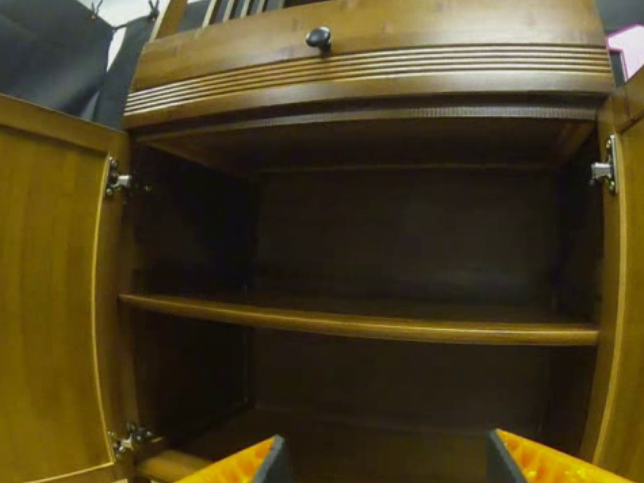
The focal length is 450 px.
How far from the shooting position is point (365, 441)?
2.260ft

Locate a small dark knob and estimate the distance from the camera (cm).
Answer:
[318,39], 41.8 cm

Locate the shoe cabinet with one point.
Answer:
(378, 184)

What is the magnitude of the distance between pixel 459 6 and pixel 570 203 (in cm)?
33.4

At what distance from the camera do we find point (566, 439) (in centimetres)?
44.4

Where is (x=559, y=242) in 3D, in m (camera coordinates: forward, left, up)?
(0.616, -0.377, -0.003)

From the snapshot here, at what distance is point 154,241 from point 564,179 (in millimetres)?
612

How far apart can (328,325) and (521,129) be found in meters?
0.307

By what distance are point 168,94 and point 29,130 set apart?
0.190m

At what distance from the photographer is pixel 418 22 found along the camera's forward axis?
0.403 meters

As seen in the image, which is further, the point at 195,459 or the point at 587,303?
the point at 195,459

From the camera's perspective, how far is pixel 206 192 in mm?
709

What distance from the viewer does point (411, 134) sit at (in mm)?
476

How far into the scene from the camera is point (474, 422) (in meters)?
0.691

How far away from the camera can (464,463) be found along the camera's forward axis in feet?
1.913

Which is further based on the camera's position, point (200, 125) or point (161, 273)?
point (161, 273)

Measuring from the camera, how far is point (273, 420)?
0.780m

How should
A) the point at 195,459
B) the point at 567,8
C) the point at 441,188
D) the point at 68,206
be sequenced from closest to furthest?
the point at 567,8, the point at 68,206, the point at 195,459, the point at 441,188

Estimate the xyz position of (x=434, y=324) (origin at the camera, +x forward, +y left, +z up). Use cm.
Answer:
(40.5, -10.9, -9.2)
